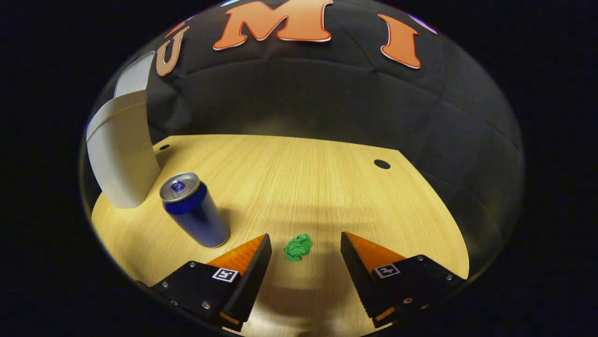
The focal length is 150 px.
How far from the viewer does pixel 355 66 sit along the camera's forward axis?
0.31 meters

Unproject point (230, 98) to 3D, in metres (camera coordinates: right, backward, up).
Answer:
(-0.234, -0.406, 0.284)

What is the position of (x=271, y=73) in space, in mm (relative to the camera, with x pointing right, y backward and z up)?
(-84, -347, 335)

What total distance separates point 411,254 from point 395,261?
16.5 centimetres

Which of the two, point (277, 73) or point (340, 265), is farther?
point (277, 73)

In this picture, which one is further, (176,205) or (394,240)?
(394,240)

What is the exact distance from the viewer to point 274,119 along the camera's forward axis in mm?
466

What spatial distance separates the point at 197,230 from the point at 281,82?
0.46 m

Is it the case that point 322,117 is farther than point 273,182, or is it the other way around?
point 322,117

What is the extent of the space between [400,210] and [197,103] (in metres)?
0.72

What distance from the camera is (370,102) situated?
391 millimetres

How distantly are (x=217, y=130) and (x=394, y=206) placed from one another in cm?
63.3

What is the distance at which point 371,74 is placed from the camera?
32.0cm

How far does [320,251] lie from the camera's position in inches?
7.10

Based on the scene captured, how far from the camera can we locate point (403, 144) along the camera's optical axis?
19.06 inches

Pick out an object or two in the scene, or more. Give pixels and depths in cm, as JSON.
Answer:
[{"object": "blue pop can", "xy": [194, 215], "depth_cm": 11.8}, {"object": "wooden desk", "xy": [303, 182], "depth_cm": 31.3}, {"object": "small green crumpled paper", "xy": [297, 246], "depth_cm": 17.2}]

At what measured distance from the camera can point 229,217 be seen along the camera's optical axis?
0.716 ft

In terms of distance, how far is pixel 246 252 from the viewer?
104mm
